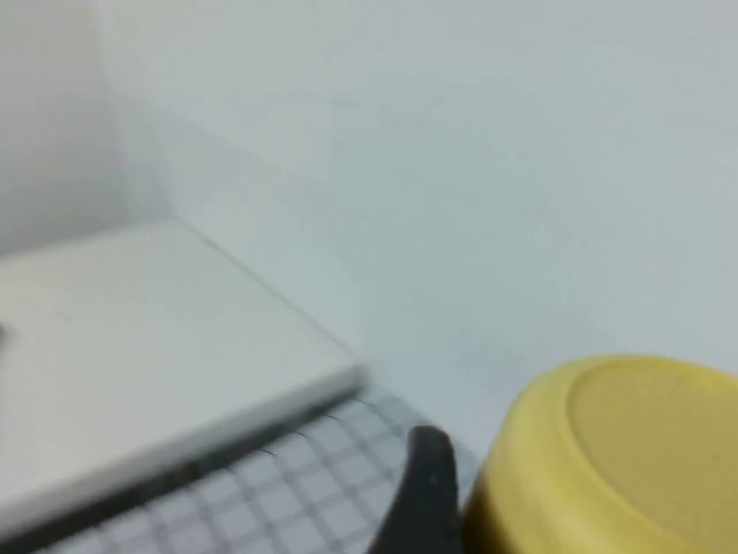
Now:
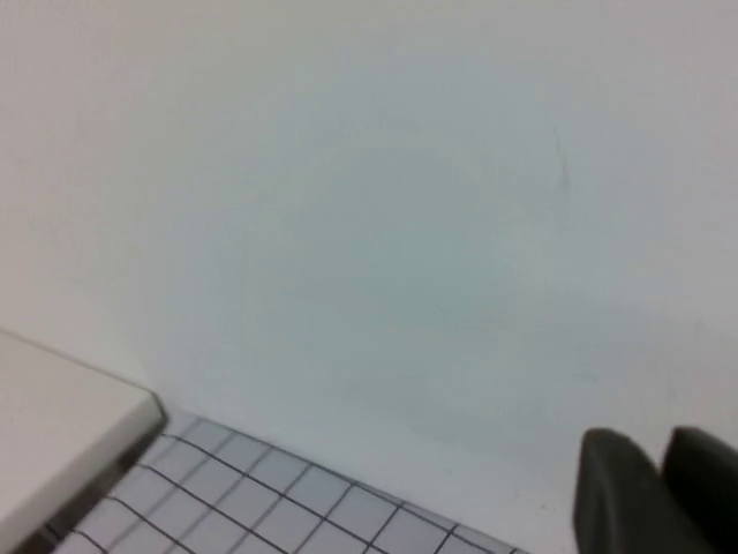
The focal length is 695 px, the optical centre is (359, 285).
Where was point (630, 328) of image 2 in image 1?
out of view
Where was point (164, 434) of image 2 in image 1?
[361, 401]
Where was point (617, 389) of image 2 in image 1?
out of view
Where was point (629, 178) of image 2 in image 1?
out of view
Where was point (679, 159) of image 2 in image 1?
out of view
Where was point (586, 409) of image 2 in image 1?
out of view
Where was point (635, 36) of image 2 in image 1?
out of view
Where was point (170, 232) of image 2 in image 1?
[446, 231]
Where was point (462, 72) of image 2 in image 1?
out of view
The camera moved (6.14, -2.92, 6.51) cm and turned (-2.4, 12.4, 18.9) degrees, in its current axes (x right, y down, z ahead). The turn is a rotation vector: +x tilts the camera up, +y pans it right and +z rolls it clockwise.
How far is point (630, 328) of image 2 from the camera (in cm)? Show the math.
In image 1: out of view, so can't triangulate
Depth: about 31.3 cm
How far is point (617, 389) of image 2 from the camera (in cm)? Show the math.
In image 1: out of view, so can't triangulate
Depth: about 33.8 cm
